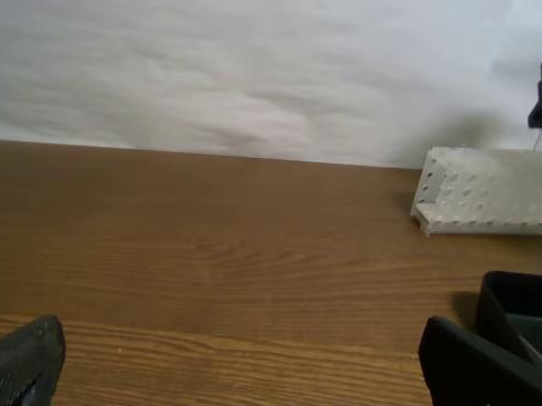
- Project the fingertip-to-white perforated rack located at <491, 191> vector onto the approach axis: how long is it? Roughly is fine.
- 33 centimetres
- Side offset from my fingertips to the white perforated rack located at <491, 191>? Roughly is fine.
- right: 27 centimetres
